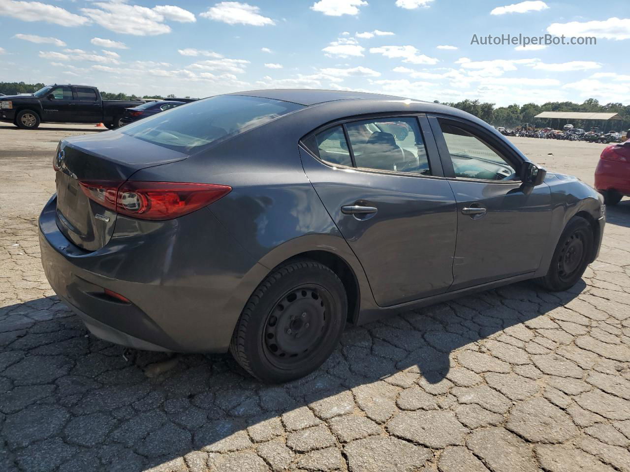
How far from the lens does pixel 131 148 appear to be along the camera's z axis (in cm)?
259

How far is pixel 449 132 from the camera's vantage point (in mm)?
3404

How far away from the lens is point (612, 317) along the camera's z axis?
403 cm

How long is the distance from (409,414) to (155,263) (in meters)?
1.48

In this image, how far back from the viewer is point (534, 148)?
108 ft

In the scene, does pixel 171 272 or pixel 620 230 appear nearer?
pixel 171 272

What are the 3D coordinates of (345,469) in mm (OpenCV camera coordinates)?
(130, 1008, 2154)

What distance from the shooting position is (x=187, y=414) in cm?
244

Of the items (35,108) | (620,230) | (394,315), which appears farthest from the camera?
(35,108)

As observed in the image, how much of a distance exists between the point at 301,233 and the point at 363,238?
0.44 m

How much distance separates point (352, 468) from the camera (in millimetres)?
2168

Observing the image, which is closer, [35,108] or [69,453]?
[69,453]

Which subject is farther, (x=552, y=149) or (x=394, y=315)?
(x=552, y=149)

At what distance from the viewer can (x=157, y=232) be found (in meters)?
2.21

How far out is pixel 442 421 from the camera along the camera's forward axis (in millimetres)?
2549

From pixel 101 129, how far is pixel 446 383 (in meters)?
22.8

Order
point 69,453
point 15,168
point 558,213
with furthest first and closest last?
1. point 15,168
2. point 558,213
3. point 69,453

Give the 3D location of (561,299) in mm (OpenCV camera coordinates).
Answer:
(2153, 556, 4363)

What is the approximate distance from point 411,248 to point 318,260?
2.07 feet

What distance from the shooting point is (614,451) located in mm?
2422

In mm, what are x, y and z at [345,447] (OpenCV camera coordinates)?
(139, 973, 2303)

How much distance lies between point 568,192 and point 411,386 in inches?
93.1

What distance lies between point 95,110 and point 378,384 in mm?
20415
